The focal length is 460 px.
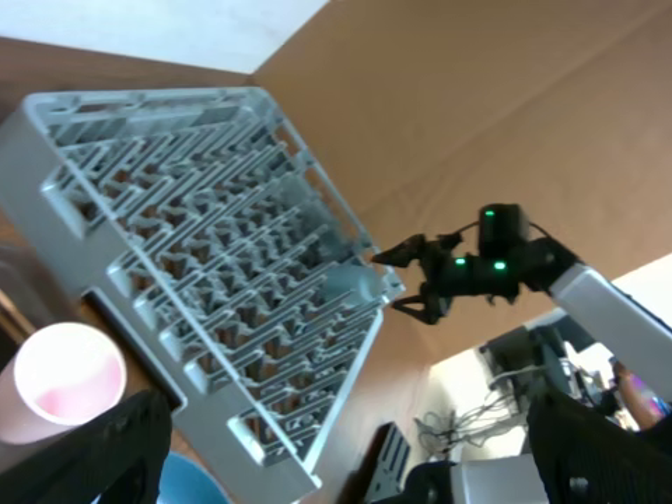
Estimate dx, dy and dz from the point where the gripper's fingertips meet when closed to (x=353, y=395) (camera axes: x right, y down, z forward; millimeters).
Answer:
(27, 203, 653)

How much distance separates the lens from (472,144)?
92.6 centimetres

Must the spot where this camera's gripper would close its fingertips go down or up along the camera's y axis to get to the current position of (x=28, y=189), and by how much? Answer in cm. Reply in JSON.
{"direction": "up", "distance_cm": 9.2}

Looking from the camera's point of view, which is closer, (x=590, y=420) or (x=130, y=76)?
(x=590, y=420)

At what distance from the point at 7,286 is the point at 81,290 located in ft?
0.194

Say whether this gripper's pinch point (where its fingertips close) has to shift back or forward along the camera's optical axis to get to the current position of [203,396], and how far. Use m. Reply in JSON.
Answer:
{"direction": "forward", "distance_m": 0.359}

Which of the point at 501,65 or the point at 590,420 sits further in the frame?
the point at 501,65

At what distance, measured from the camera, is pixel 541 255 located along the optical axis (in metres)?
0.551

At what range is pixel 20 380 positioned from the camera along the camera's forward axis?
0.309 metres

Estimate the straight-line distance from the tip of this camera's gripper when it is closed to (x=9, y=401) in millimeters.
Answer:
322

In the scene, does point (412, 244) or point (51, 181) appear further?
point (412, 244)

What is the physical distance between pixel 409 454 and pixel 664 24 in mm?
864

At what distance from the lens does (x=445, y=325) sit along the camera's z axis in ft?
3.514

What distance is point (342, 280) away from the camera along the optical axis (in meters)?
0.763

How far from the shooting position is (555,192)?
89.2cm

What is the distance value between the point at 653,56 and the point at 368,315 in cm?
68.5

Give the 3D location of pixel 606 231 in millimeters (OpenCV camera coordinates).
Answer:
(537, -40, 876)

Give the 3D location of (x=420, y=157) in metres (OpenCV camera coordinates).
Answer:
(0.183, -0.203, 0.973)

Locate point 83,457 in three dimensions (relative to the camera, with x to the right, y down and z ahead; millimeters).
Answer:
(-37, 30, 68)

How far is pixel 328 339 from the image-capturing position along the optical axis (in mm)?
752

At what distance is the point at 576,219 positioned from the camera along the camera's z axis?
891mm

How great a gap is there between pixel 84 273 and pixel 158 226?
140 mm

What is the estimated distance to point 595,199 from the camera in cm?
86.8

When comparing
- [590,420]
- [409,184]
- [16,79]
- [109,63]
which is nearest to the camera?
[590,420]

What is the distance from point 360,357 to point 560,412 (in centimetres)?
69.9

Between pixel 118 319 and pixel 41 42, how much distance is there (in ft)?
1.336

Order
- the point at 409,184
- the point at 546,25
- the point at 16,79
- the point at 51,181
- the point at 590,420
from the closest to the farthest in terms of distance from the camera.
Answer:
the point at 590,420 → the point at 51,181 → the point at 16,79 → the point at 546,25 → the point at 409,184
